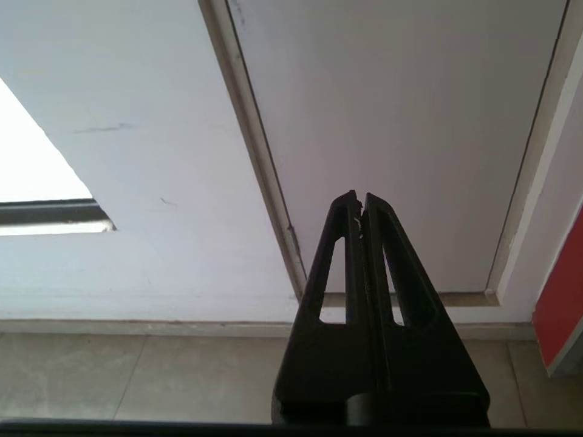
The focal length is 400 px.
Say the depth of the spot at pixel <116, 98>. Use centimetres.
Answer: 74.1 centimetres
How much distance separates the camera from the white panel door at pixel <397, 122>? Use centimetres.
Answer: 72.2 centimetres
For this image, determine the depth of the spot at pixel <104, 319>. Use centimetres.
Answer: 139.2 centimetres
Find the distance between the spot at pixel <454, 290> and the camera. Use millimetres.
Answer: 1075 millimetres
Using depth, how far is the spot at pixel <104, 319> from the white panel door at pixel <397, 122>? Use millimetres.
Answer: 1191 millimetres
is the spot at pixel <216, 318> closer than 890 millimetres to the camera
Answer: no
